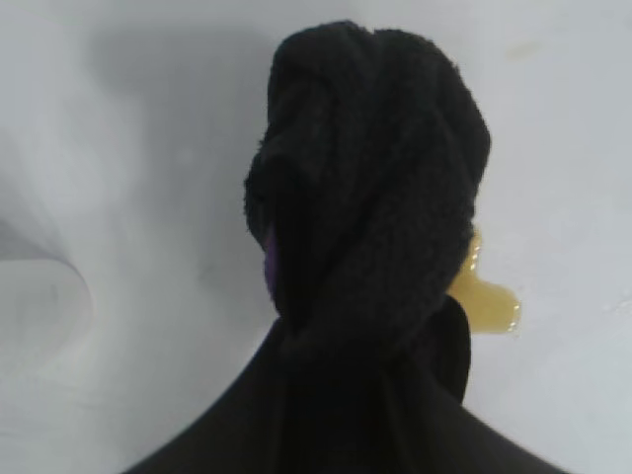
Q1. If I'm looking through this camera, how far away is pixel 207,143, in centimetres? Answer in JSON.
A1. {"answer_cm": 23.6}

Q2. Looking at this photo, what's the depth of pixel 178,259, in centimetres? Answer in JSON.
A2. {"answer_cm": 24.2}

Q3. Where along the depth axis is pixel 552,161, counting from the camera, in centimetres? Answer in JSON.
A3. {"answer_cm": 19.3}

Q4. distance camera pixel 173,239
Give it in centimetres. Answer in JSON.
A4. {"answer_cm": 24.2}

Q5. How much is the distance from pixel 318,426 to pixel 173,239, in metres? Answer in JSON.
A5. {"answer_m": 0.169}

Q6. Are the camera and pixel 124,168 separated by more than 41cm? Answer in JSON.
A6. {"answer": false}

